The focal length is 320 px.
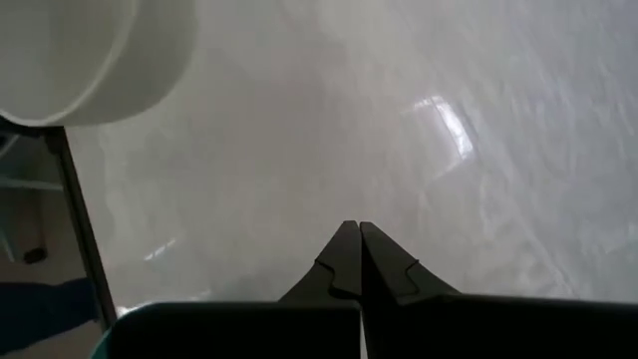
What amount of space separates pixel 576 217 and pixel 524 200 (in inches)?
1.32

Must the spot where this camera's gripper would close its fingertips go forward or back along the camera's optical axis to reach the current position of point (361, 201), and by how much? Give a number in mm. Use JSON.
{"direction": "forward", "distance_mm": 147}

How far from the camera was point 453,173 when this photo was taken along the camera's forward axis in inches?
9.53

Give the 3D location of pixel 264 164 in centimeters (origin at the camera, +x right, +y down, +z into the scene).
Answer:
(-5.1, -1.7, 27.8)

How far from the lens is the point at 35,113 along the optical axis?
180 mm

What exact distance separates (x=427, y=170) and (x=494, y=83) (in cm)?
8.0

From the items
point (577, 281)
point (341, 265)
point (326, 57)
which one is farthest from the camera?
point (326, 57)

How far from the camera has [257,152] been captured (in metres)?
0.281

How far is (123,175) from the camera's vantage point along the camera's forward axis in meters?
0.312

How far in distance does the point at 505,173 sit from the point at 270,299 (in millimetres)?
206

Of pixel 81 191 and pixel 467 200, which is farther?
pixel 81 191

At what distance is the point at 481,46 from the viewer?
24.4 cm

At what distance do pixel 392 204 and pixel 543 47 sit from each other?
158 millimetres

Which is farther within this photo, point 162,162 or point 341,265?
point 162,162

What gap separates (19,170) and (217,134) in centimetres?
133.9

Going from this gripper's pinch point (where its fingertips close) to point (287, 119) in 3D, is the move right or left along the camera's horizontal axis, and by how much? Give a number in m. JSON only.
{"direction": "left", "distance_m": 0.041}

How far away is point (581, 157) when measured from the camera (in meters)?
0.223

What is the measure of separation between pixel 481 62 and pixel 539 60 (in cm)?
3.9

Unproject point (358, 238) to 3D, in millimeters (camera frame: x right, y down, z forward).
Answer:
(9, 15, 90)

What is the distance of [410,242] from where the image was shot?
24.6 cm

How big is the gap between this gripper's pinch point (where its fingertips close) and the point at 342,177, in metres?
0.154

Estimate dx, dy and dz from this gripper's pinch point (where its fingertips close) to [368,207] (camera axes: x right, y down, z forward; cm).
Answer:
(2.4, 0.1, 14.6)

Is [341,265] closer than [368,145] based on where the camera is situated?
Yes

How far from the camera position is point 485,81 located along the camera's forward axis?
241 mm

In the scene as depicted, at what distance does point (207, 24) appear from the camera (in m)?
0.301

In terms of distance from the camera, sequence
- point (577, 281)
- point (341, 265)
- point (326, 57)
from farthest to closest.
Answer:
1. point (326, 57)
2. point (577, 281)
3. point (341, 265)

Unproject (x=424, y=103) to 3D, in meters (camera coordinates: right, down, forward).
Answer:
(0.077, -0.062, 0.251)
